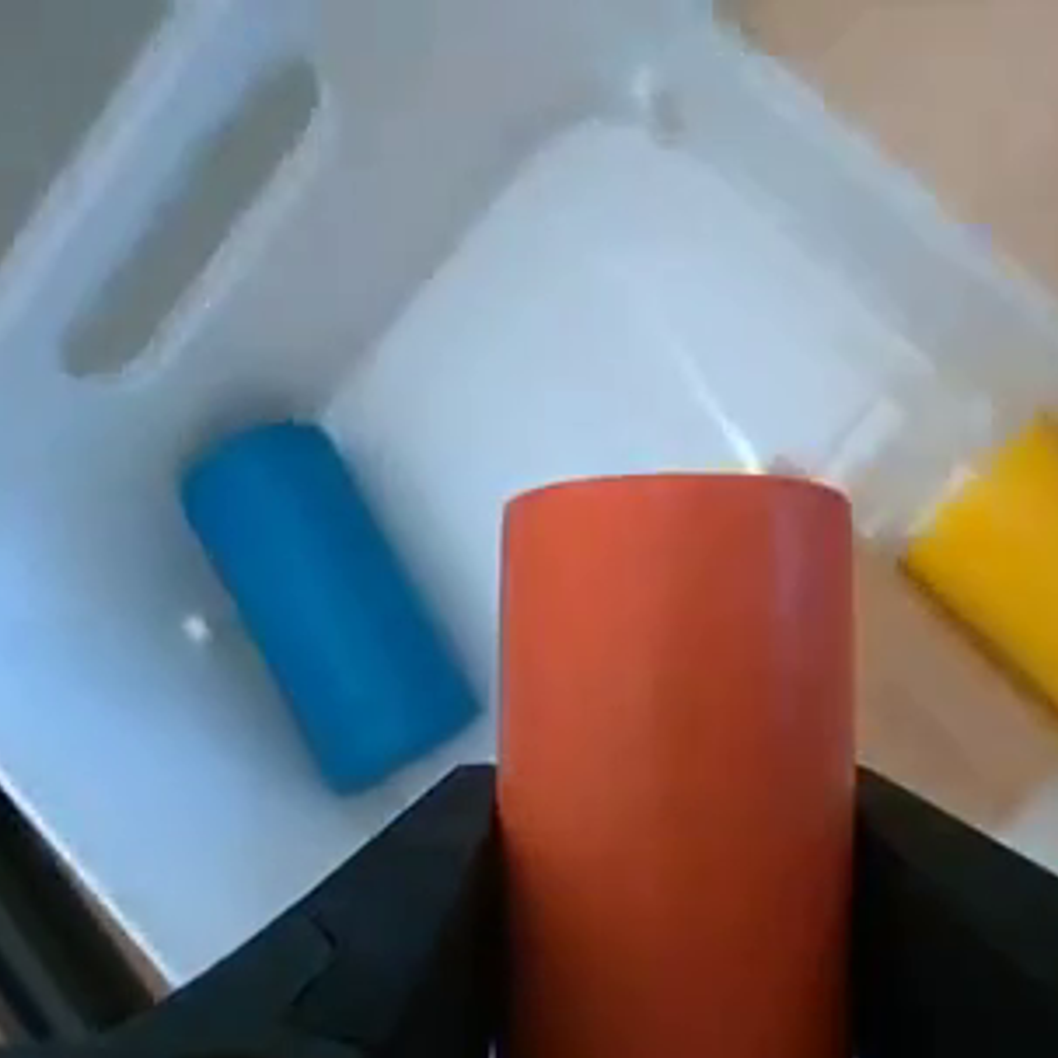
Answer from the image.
If you ran a tape measure from the lens to each object, which of the blue cylinder at (329,602) or the red-orange cylindrical block at (675,839) would give the larger reading?

The blue cylinder

If something is placed just left of the red-orange cylindrical block at (675,839) in the picture, is it on the side of the red-orange cylindrical block at (675,839) that faces the blue cylinder at (329,602)?

Yes

Which side should I shove the blue cylinder at (329,602) from, left or right, so it slides out of the frame across the closer side edge?

Right

